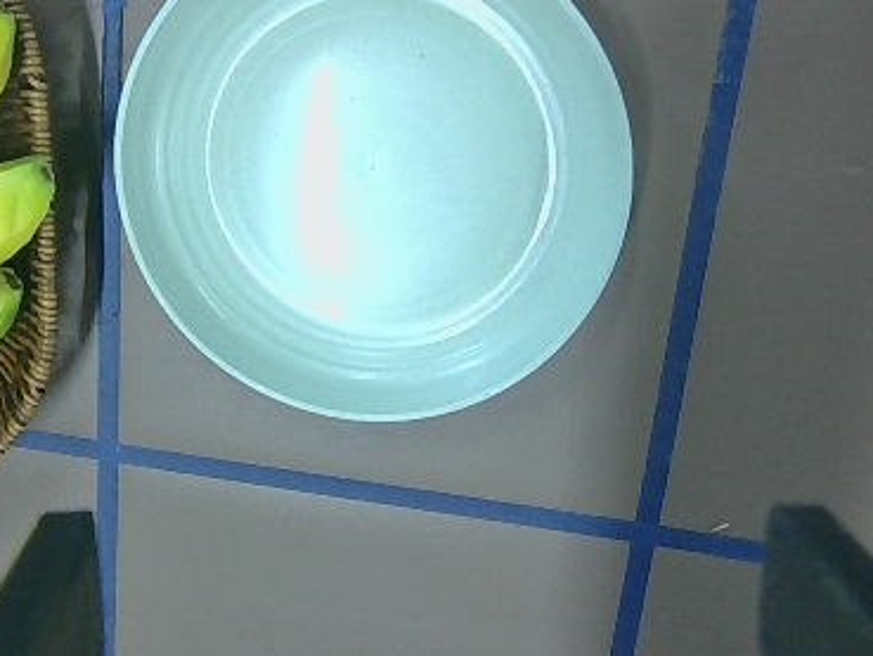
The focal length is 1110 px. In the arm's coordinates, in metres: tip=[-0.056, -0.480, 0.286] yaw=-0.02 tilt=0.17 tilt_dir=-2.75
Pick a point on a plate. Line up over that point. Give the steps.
Plate: at (374, 159)
Where the gripper would land: (509, 166)
Gap right in the image ≈ -0.052 m
Gap up in the image ≈ 0.002 m
Image right, in the arm's axes = (cos(yaw), sin(yaw)) = (cos(-0.02), sin(-0.02)) = (1.000, -0.020)
Image up, in the arm's axes = (-sin(yaw), cos(yaw)) = (0.020, 1.000)
Move = gap right × image right + gap up × image up = -0.052 × (1.000, -0.020) + 0.002 × (0.020, 1.000) = (-0.052, 0.003) m
Goal = tip + move = (-0.056, -0.480) + (-0.052, 0.003) = (-0.108, -0.477) m
Length of the move = √((-0.052)² + 0.003²) = 0.052 m
Lined up to begin with (within 0.02 m)? 0.052 ≥ 0.02, so no
